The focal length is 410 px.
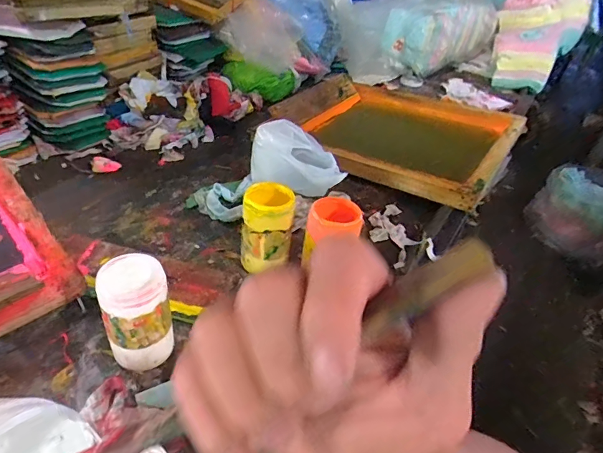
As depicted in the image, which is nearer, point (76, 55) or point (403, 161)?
point (76, 55)

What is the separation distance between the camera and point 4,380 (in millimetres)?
568

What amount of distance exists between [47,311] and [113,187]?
1.509 feet

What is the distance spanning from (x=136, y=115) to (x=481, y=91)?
147.3 cm

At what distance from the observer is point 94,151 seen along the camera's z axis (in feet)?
3.769

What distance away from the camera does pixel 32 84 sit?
101.6cm

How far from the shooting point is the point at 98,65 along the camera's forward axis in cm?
111.1

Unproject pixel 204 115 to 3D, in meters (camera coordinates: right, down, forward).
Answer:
(-0.324, -0.365, 1.337)

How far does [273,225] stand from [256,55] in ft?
3.206

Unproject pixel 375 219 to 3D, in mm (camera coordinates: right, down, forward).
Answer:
(175, -16, 1006)

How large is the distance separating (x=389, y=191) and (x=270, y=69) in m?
0.724

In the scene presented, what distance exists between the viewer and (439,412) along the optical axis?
157mm

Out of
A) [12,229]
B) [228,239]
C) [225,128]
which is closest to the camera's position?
[12,229]

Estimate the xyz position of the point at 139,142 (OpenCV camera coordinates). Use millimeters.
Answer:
(-484, -251, 1194)

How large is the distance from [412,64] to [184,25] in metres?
1.033

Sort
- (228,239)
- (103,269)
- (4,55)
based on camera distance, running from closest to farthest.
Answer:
1. (103,269)
2. (228,239)
3. (4,55)

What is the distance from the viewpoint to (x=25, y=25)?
985 millimetres

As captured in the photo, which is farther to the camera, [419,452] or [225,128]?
[225,128]

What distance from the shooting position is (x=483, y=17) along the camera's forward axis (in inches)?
84.27

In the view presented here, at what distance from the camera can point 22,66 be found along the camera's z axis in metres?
1.003

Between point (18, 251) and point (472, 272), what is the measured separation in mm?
801

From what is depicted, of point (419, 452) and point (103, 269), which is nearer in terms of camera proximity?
point (419, 452)

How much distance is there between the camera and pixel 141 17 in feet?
4.166
